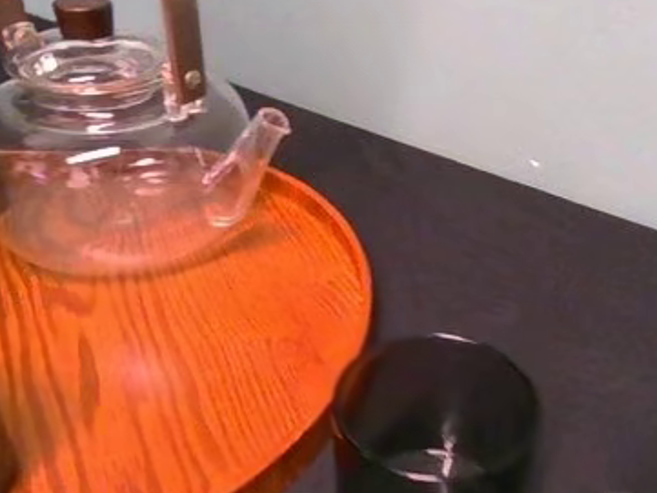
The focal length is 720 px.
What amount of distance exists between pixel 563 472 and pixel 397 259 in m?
0.165

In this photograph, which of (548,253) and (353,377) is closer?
(353,377)

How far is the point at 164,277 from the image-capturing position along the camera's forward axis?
0.379 m

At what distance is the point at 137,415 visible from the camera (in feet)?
0.967

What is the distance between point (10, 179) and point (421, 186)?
0.774ft

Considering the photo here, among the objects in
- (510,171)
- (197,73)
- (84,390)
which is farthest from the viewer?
(510,171)

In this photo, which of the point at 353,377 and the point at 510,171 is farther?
the point at 510,171

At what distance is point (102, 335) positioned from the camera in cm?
34.0

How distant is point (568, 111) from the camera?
441mm

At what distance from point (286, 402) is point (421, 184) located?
0.221 metres

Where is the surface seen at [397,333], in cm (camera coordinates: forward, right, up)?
(33.9, 3.3, -4.2)

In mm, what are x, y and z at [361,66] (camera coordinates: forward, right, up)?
(546, 26, 134)

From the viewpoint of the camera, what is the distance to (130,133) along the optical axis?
0.352 m

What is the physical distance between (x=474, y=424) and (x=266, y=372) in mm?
99

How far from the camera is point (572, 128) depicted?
1.454ft

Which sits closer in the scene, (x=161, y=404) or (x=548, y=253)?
(x=161, y=404)

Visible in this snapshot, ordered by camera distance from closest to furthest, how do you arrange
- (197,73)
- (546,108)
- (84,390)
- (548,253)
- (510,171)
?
(84,390)
(197,73)
(548,253)
(546,108)
(510,171)

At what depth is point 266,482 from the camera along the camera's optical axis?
25.5 centimetres

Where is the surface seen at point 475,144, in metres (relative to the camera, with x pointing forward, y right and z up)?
(0.501, 0.104, 0.072)

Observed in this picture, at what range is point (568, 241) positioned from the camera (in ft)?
1.338

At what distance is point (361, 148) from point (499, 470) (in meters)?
0.357

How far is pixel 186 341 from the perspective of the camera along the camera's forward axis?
33.4 cm

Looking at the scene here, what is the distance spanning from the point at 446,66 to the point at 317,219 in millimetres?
156
